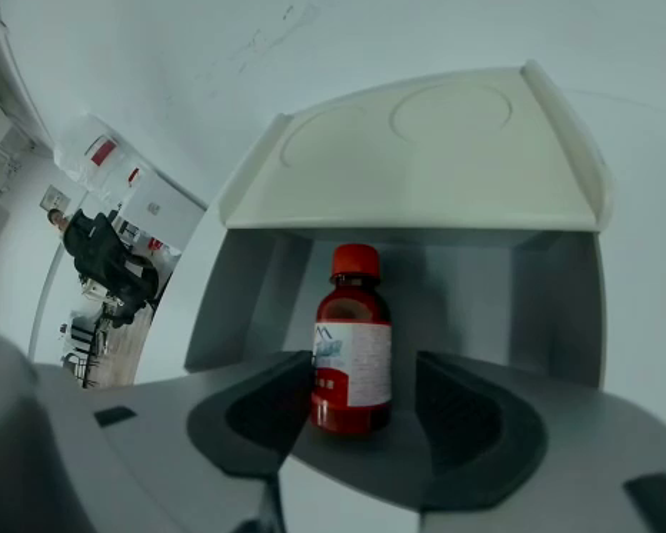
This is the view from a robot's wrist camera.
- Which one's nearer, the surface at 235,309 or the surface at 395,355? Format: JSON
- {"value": "surface at 395,355"}
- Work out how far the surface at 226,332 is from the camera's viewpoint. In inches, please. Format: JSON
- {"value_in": 7.2}
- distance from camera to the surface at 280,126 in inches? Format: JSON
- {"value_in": 7.7}
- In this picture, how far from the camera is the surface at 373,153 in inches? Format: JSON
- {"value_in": 4.7}
